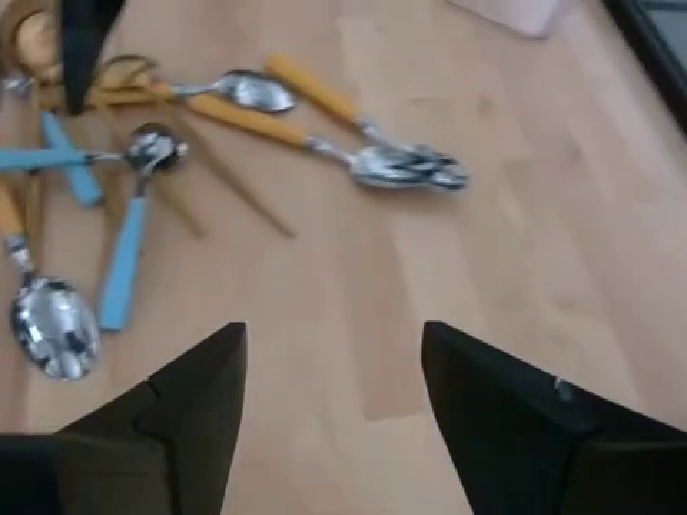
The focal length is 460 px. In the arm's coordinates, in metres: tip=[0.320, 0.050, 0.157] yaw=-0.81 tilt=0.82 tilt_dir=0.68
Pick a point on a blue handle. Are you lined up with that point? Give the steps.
Blue handle: at (122, 272)
Spot straight below the gripper: (281, 425)
Error right in the image ≈ -0.098 m
Error up in the image ≈ 0.083 m
Image right, in the arm's axes = (cos(yaw), sin(yaw)) = (cos(-0.81), sin(-0.81)) = (0.689, -0.724)
Image up, in the arm's axes = (-sin(yaw), cos(yaw)) = (0.724, 0.689)
Move = error right × image right + error up × image up = -0.098 × (0.689, -0.724) + 0.083 × (0.724, 0.689) = (-0.007, 0.128) m
New position = tip + move = (0.320, 0.050) + (-0.007, 0.128) = (0.313, 0.178) m
Distance to move = √((-0.007)² + 0.128²) = 0.128 m
Lined up (within 0.02 m)? 0.128 ≥ 0.02, so no
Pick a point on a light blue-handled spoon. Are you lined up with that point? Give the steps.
Light blue-handled spoon: at (158, 149)
Spot straight below the gripper: (281, 425)
Error right in the image ≈ -0.090 m
Error up in the image ≈ 0.180 m
Image right, in the arm's axes = (cos(yaw), sin(yaw)) = (cos(-0.81), sin(-0.81)) = (0.689, -0.724)
Image up, in the arm's axes = (-sin(yaw), cos(yaw)) = (0.724, 0.689)
Move = error right × image right + error up × image up = -0.090 × (0.689, -0.724) + 0.180 × (0.724, 0.689) = (0.068, 0.189) m
New position = tip + move = (0.320, 0.050) + (0.068, 0.189) = (0.388, 0.239) m
Distance to move = √(0.068² + 0.189²) = 0.201 m
Lined up (within 0.02 m)? 0.201 ≥ 0.02, so no
